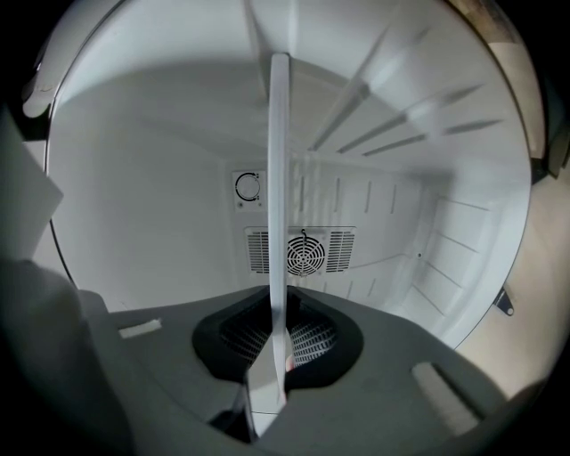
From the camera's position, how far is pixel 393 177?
0.20 meters

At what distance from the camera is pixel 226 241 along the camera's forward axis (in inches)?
9.53

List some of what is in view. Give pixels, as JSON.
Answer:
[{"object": "thin white shelf", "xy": [278, 169]}]

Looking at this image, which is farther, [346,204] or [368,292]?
[368,292]

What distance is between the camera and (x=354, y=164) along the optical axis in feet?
0.65

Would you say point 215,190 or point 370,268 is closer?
point 215,190

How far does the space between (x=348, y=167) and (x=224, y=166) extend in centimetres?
20.5

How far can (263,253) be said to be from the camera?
0.826 feet

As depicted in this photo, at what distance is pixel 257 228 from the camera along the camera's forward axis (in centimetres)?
23.7

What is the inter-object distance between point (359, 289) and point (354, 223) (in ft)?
0.57

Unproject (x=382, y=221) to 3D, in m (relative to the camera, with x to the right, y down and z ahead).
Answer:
(0.190, -0.007, 0.229)

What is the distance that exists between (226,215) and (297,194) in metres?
0.13

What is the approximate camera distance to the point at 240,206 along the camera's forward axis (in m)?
0.22

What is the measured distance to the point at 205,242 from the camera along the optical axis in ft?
0.77

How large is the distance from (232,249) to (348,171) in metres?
0.25

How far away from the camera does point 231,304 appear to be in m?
0.07

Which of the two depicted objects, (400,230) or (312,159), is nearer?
(312,159)

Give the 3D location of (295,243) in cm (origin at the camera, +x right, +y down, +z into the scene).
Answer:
(1.8, 3.3, 23.6)
